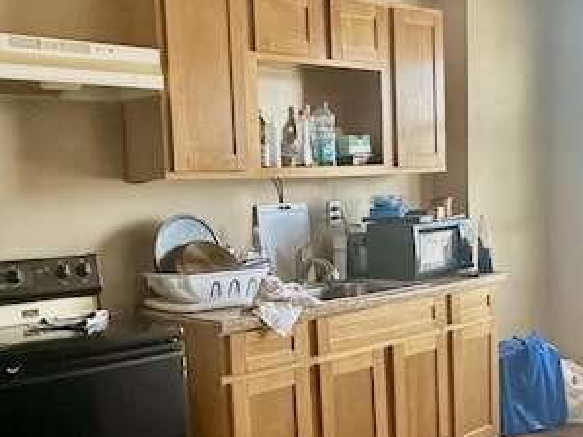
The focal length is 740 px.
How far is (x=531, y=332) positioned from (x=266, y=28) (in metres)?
2.42

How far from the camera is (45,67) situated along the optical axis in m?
2.23

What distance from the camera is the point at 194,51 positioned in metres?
2.78

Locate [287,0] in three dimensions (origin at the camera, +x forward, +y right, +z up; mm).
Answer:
(3070, -11, 885)

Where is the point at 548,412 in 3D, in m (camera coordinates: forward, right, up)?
(3.85, 1.38, -1.04)

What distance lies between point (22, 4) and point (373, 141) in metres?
1.58

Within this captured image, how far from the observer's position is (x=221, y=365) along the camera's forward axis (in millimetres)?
2525

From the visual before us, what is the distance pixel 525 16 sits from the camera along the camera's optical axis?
417cm

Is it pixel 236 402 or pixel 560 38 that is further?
pixel 560 38

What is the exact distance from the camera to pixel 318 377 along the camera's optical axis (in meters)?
2.76

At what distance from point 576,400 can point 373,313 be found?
1.67 meters

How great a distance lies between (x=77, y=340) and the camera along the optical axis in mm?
2208

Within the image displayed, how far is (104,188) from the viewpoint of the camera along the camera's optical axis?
289 centimetres

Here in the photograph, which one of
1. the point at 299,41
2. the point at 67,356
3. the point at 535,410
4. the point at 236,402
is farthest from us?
the point at 535,410

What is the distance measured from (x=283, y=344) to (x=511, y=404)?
1.73 meters

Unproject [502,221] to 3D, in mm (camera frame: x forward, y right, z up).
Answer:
(4074, 1180, -18)

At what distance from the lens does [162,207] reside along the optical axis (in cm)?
304

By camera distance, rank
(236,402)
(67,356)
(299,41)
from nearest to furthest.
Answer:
(67,356)
(236,402)
(299,41)

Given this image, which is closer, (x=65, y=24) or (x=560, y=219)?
(x=65, y=24)

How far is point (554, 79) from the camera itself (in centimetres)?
429

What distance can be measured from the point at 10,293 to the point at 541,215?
3032 mm

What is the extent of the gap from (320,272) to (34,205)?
4.25 feet

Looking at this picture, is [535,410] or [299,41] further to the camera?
[535,410]
